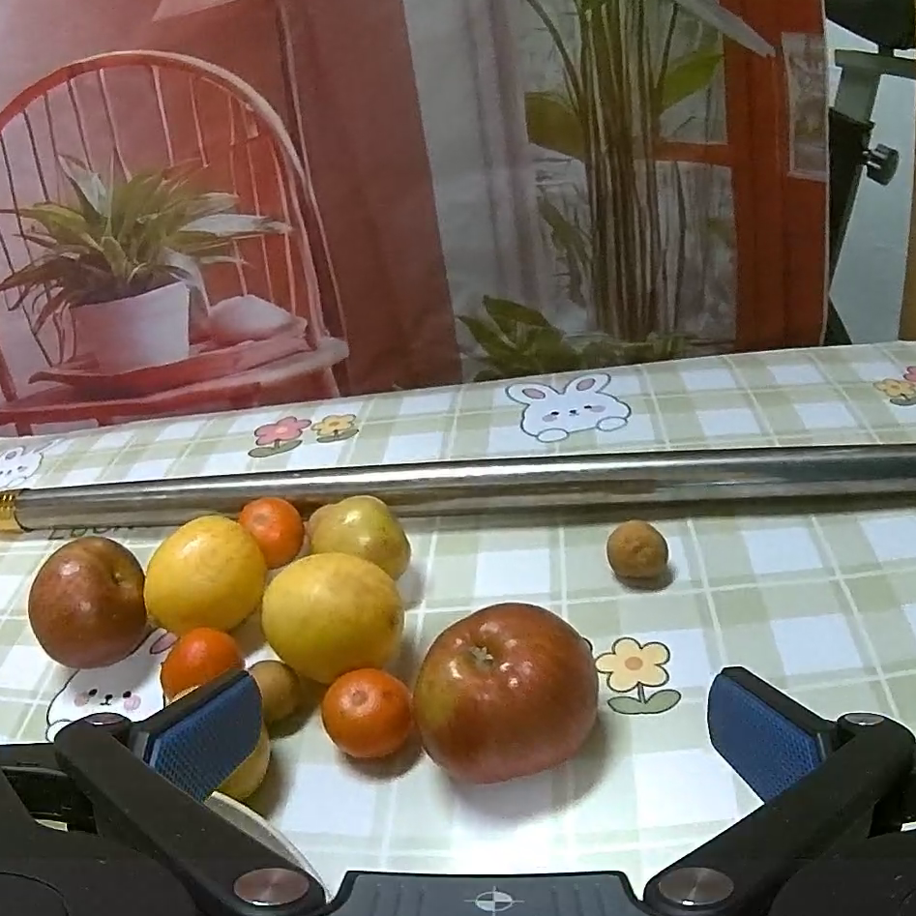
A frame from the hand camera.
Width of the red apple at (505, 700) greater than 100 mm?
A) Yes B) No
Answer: B
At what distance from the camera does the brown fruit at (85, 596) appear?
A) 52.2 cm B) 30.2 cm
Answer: B
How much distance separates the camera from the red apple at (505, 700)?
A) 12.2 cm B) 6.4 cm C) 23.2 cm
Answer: C
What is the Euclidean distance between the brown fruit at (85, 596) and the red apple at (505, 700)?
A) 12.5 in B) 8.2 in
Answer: B
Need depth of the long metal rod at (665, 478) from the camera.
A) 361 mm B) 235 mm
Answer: A
